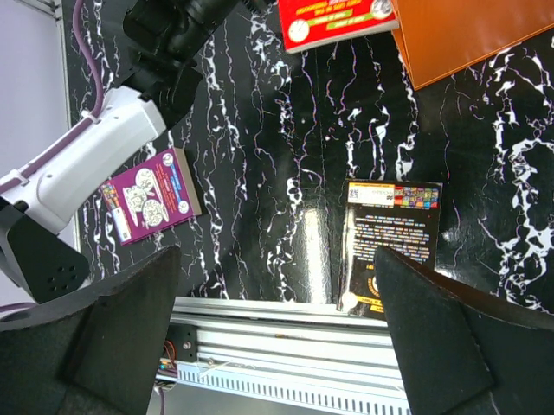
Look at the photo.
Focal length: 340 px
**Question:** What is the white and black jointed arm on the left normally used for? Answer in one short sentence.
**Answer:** It is a robot arm, used for moving and handling objects.

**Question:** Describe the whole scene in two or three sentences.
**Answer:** A black surface with white marble-like veins holds a purple book or box on the left and a black one with a colourful strip on the right. A white and black robot arm reaches in from the left, and a red item and an orange object are at the top. A metal rail runs along the near edge of the surface, with two dark gripper fingers in the foreground.

**Question:** Please compute the straight-line distance between the purple-backed book near 147,194 and the spot at pixel 518,251. Round it.
**Answer:** They're about 60 cm apart.

**Question:** Tell me the distance between the camera and the purple-backed book near 147,194. Round it.
**Answer:** Depth: 64 cm.

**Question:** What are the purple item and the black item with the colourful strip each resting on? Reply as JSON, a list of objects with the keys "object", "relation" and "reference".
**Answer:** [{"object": "purple item", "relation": "on", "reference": "black marble-patterned surface"}, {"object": "black item with colourful strip", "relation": "on", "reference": "black marble-patterned surface"}]

